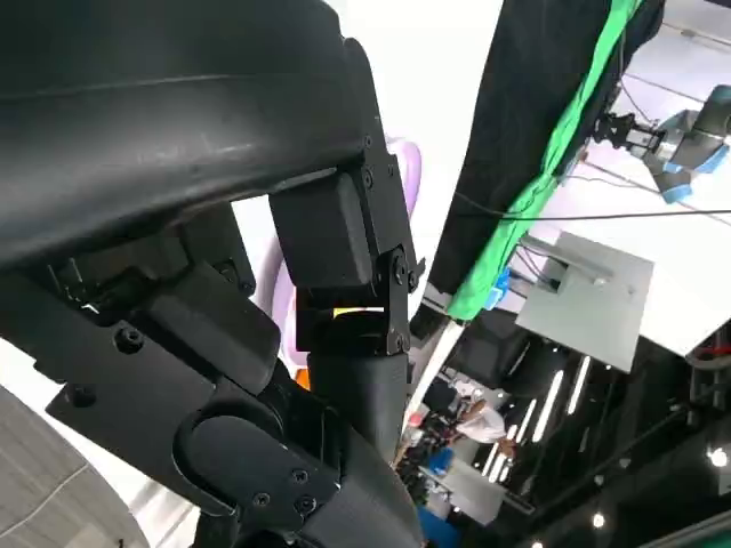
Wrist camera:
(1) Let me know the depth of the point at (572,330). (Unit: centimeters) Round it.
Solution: 134 cm
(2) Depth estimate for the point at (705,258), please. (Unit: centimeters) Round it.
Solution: 183 cm
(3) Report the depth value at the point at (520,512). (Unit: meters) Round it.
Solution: 4.51 m
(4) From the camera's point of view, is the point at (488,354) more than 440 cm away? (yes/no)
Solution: No
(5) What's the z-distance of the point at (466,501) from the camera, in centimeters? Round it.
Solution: 470 cm
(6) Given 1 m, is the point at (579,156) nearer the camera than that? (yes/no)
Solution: No
